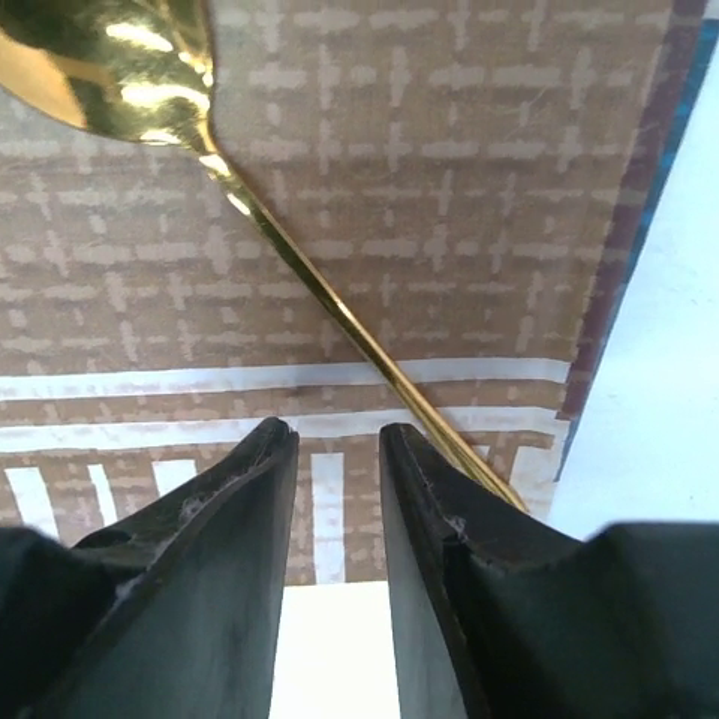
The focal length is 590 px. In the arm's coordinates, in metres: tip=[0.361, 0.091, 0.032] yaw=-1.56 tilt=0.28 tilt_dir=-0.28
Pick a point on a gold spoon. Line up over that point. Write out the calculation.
Gold spoon: at (119, 68)
Going straight down, the gripper lands at: (333, 394)
Offset right in the image: about -0.040 m
Offset up in the image: about 0.081 m
Image right, in the arm's axes = (cos(yaw), sin(yaw)) = (cos(-1.56), sin(-1.56)) = (0.011, -1.000)
Image up, in the arm's axes = (-sin(yaw), cos(yaw)) = (1.000, 0.011)
Move = offset right * image right + offset up * image up = -0.040 * (0.011, -1.000) + 0.081 * (1.000, 0.011) = (0.081, 0.041) m
New position = tip + move = (0.361, 0.091) + (0.081, 0.041) = (0.442, 0.132) m
Distance to move = sqrt(0.081^2 + 0.041^2) = 0.091 m
Lined up already (within 0.02 m)? 0.091 >= 0.02, so no
